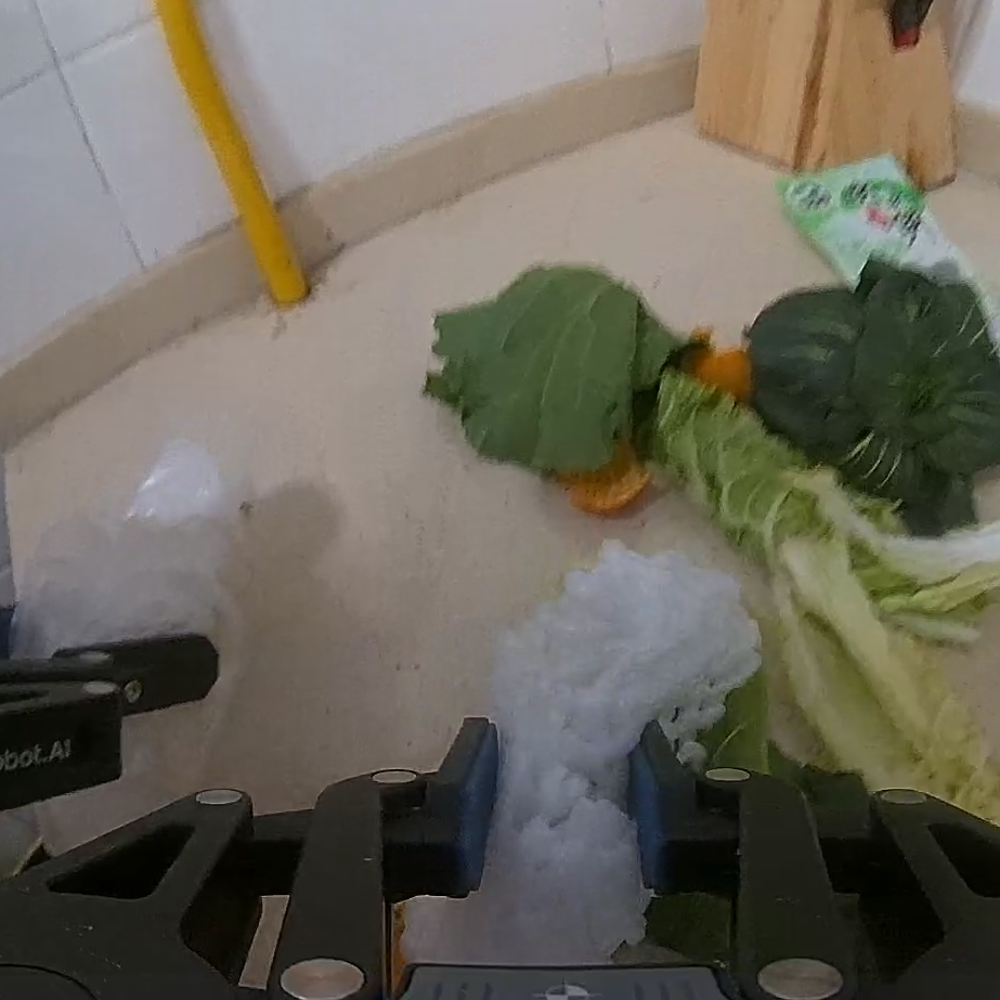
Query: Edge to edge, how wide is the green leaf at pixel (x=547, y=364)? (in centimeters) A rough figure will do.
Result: 8
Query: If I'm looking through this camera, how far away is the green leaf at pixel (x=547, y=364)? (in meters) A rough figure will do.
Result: 0.28
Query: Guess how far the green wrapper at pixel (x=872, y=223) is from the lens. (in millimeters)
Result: 346
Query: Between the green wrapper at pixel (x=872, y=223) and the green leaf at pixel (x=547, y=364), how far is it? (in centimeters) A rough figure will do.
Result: 19
